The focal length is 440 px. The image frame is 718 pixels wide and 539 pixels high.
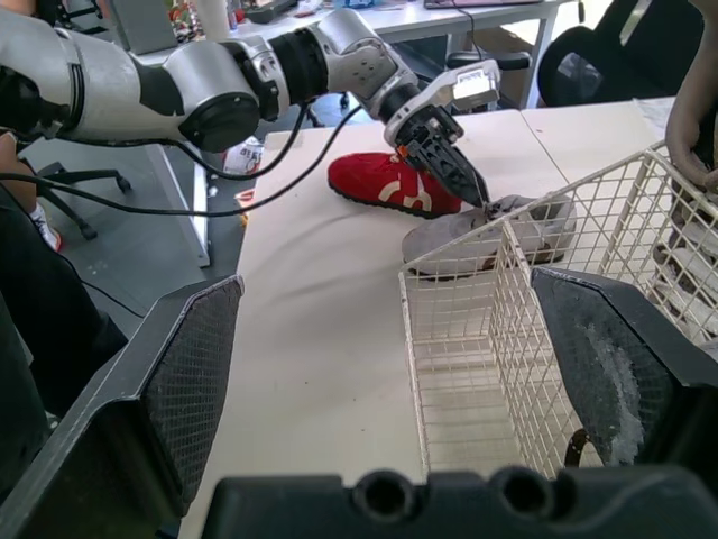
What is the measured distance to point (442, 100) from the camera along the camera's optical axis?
0.410 metres

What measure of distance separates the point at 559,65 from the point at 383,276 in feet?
3.492

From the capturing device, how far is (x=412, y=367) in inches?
9.25

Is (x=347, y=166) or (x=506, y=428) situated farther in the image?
(x=347, y=166)

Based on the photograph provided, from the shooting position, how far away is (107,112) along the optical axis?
0.304m

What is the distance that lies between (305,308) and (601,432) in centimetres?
34.8

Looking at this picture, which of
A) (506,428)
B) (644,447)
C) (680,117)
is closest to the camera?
(644,447)

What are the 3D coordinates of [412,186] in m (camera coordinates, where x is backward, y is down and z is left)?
(-0.465, -0.087, -0.056)

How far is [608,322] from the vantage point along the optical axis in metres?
0.073

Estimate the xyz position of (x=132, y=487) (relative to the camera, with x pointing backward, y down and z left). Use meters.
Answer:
(-0.062, 0.032, 0.033)

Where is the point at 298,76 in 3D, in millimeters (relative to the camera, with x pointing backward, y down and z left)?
(-379, -166, 53)

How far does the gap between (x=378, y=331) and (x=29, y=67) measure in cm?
30.4

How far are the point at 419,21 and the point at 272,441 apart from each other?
3.743ft

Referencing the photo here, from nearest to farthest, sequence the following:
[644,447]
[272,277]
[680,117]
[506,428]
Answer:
[644,447], [680,117], [506,428], [272,277]

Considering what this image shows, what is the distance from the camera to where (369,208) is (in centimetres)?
51.3

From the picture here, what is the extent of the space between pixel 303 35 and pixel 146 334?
1.233 feet

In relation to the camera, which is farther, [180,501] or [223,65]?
[223,65]

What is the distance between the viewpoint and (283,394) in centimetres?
34.6

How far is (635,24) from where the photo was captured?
1055mm

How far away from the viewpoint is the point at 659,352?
6.3 centimetres

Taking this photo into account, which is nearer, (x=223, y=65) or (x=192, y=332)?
(x=192, y=332)

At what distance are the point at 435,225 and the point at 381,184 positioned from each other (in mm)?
80

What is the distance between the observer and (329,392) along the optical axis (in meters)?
0.344
